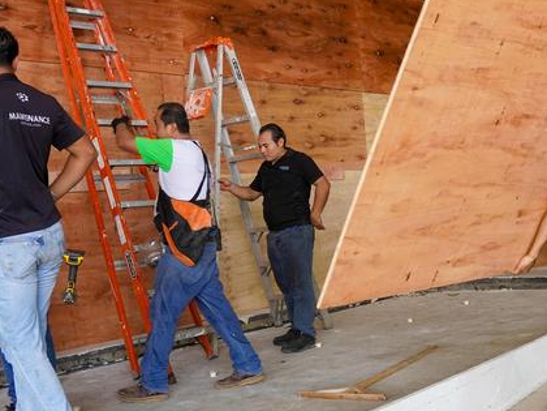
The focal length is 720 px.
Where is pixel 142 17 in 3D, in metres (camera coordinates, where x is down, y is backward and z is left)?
(-1.27, -4.83, 0.89)

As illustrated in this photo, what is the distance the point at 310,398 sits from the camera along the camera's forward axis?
3169 millimetres

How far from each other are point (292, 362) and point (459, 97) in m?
2.24

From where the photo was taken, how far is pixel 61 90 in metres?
4.40

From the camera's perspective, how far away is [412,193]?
2230 mm

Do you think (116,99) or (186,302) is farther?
(116,99)

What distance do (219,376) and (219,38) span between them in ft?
7.22

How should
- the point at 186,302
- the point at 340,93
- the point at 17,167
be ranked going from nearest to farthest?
the point at 17,167, the point at 186,302, the point at 340,93

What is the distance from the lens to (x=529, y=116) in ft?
8.08

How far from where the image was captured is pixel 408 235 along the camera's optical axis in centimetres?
232

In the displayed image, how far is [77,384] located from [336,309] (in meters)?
2.56

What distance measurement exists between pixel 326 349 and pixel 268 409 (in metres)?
1.27

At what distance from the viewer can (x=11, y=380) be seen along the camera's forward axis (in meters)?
2.97

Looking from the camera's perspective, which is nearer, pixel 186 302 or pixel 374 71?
pixel 186 302

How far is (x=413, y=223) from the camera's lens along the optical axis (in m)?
2.32

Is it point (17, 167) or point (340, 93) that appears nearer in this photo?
point (17, 167)

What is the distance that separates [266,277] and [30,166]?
2610 millimetres

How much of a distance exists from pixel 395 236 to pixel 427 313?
3323mm

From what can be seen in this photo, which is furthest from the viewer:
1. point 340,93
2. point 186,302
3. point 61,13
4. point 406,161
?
point 340,93

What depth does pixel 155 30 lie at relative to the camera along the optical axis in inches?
193

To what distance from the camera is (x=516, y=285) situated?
6495 millimetres

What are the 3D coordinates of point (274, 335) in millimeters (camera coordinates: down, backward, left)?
(882, -4858, -4)

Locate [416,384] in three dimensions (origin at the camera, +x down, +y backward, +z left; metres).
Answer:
(0.80, -3.24, -0.64)
